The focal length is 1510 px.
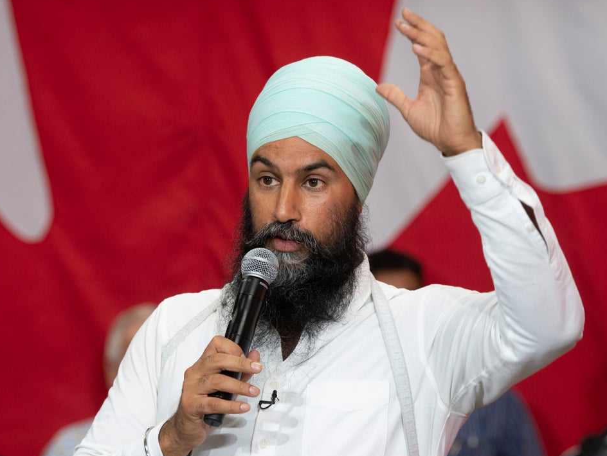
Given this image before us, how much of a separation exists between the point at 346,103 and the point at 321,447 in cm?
127

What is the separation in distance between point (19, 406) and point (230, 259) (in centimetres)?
258

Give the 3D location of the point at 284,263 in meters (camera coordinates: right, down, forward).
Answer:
(-0.05, 0.10, 4.32)

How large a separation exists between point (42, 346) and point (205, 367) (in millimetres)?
4683

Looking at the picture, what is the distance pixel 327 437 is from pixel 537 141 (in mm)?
3924

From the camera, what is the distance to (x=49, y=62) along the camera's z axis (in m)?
7.94

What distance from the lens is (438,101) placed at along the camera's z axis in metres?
3.40

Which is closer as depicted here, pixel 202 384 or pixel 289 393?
pixel 202 384

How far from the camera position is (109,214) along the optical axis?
317 inches

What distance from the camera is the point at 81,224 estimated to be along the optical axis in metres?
7.98

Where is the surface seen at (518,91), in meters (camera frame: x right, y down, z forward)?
(1.07, -0.68, 7.46)

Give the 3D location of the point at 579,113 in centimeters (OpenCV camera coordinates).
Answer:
(133, -55, 727)

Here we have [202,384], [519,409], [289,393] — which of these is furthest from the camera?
[519,409]

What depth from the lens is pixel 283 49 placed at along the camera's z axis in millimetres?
8202

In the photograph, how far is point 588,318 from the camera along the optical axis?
732cm

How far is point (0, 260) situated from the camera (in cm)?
778

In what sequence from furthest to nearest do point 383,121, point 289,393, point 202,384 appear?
point 383,121
point 289,393
point 202,384

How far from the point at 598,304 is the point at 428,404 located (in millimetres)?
3495

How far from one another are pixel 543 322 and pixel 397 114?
4683 millimetres

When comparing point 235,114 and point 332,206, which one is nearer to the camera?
point 332,206

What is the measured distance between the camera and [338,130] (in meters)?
4.57

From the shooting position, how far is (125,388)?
426 cm
